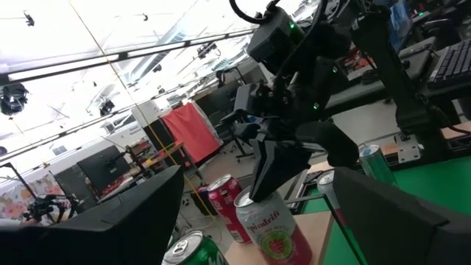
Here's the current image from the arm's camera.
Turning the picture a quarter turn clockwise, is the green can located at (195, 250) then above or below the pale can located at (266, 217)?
above
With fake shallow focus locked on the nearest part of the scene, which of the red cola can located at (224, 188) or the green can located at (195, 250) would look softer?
the red cola can
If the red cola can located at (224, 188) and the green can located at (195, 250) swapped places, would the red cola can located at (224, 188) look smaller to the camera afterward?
no
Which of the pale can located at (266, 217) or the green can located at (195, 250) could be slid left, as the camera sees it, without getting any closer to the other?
the green can
